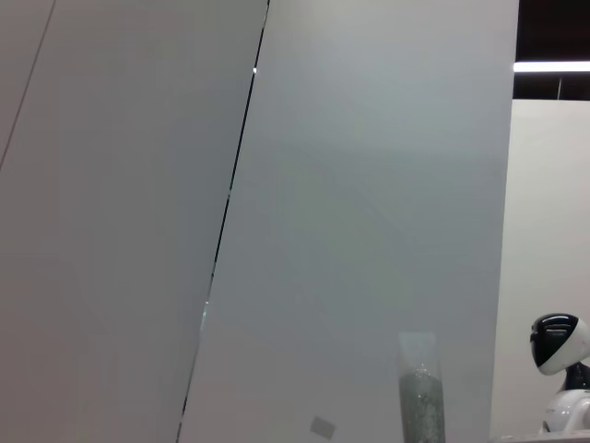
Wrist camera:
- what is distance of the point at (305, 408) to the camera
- Approx. 74.7 cm
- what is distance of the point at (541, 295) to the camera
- Approx. 240.7 cm
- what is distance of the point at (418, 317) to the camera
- Approx. 74.6 cm
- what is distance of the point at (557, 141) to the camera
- Approx. 258.2 cm
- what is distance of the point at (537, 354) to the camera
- Approx. 189.6 cm
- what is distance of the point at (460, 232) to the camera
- Approx. 76.7 cm
